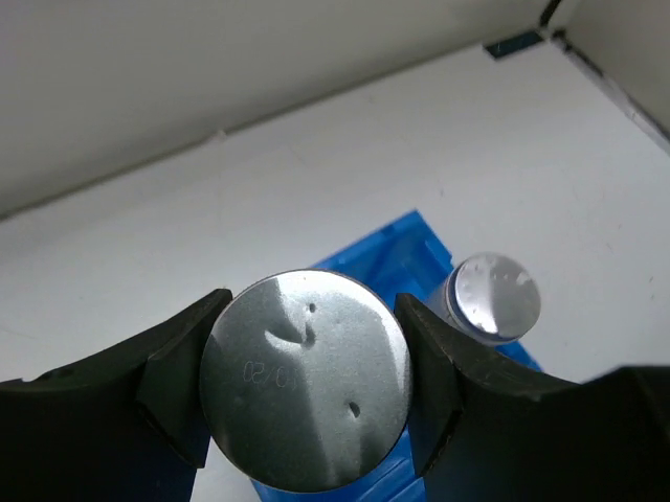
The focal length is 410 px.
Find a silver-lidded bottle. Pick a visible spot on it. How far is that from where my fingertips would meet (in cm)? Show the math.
Where the fingertips would meet: at (312, 301), depth: about 14.9 cm
Silver-lidded bottle: at (304, 377), depth: about 11.0 cm
Forward = object depth - fingertip depth = 11.0 - 14.9 = -3.9 cm
Right of the fingertips: about -0.1 cm
Down from the fingertips: about 1.6 cm
Total distance = sqrt(forward^2 + right^2 + down^2) = sqrt((-3.9)^2 + (-0.1)^2 + 1.6^2) = 4.2 cm
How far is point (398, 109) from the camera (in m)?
0.515
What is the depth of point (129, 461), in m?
0.076
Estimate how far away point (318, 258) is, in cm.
42.0
